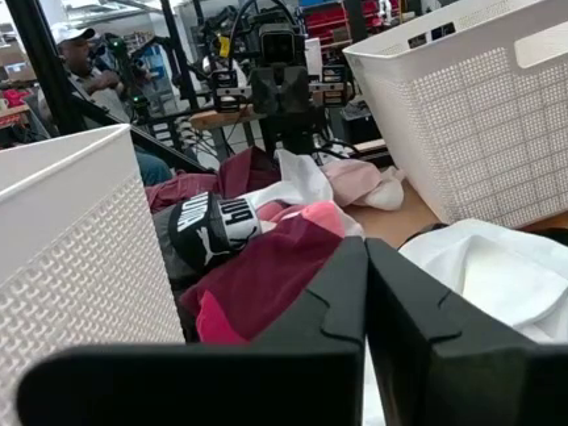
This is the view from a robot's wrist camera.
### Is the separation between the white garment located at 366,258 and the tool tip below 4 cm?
yes

